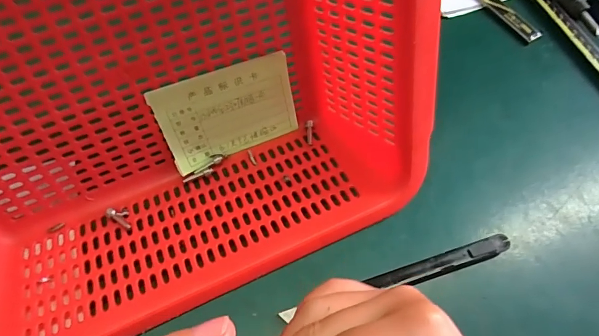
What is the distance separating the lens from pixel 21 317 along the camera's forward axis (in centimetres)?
23.5

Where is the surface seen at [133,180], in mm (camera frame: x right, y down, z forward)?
(-119, 9, 281)

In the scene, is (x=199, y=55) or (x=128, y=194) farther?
(x=128, y=194)

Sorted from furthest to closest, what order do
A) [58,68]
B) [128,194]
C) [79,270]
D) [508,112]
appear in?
[508,112] → [128,194] → [79,270] → [58,68]

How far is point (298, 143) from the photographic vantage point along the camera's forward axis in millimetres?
303

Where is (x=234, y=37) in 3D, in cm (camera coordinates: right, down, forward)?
(-4.2, -8.5, 25.6)

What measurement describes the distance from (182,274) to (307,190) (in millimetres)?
99

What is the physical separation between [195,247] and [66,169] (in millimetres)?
100

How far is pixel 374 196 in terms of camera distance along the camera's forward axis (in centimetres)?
26.6

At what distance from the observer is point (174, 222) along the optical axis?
0.269 metres

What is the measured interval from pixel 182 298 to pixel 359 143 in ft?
0.524

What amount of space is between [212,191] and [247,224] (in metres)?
0.039

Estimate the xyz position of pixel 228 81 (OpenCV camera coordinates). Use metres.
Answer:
(-0.048, -0.059, 0.269)

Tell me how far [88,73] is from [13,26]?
0.041 meters

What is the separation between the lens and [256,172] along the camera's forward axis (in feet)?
0.950

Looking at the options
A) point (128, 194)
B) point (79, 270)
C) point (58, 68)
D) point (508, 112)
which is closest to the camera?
point (58, 68)

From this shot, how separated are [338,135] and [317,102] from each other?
31mm

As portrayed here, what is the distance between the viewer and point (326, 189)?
27.7 centimetres

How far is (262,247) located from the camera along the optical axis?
253 mm

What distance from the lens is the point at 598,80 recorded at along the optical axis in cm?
32.5

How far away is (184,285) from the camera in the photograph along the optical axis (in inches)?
9.53

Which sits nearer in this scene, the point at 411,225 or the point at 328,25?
the point at 328,25

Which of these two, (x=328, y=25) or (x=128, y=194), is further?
(x=128, y=194)
